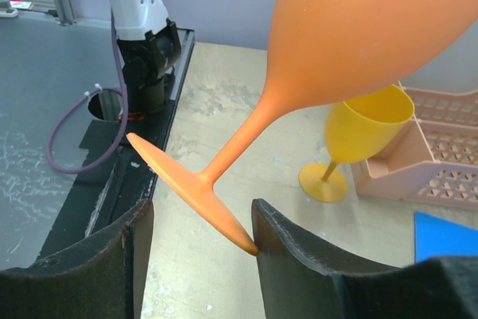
**Question:** Is the blue board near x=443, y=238 left or right of the gripper, and by how much? Don't use digits.
**Answer:** thirty-three centimetres right

**Question:** What's the lateral misalignment of the peach slotted organizer near x=433, y=168 relative to the jaws? Don't use digits.
**Answer:** thirty centimetres right

**Question:** What's the camera's distance to the blue board? Don't use digits.
**Answer:** forty-two centimetres

